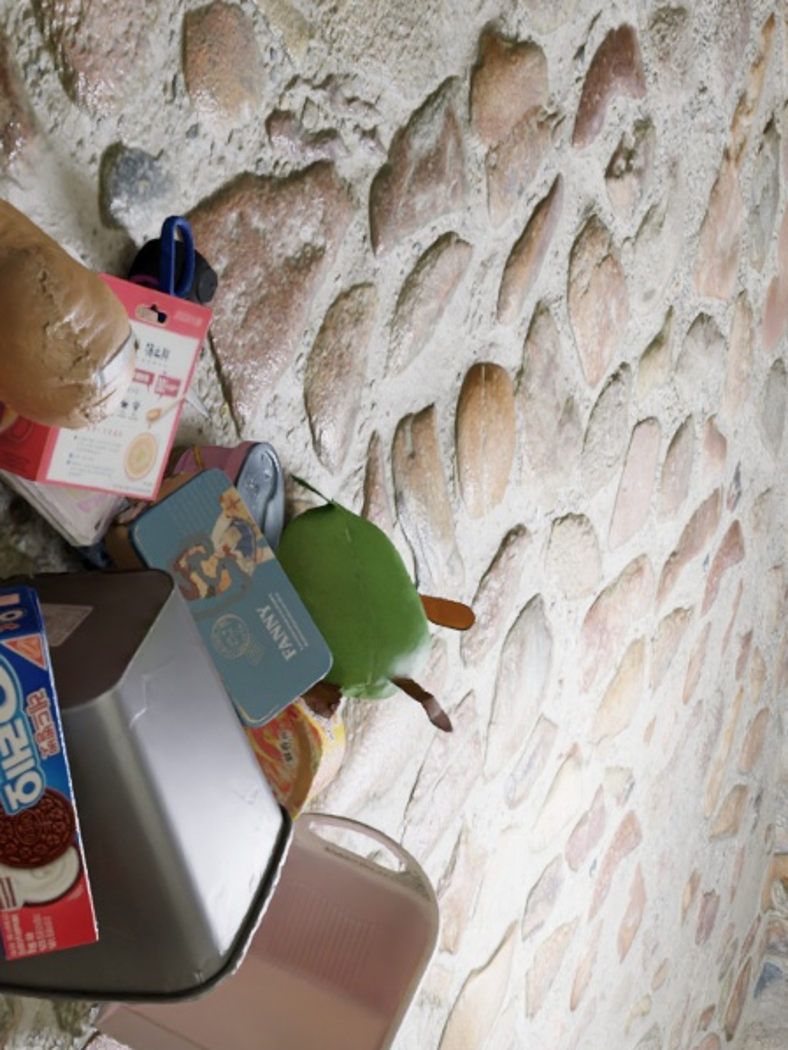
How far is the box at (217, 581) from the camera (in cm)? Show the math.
Opposite edges: (145, 505), (299, 700)
Physical span ≈ 16.9 cm
Apparent span = √((299 − 145)² + (700 − 505)²) = 248 px
Focal length ≈ 1610 px
Depth = focal length × physical span ÷ apparent span = 1610 × 16.9 ÷ 248 = 109.7 cm
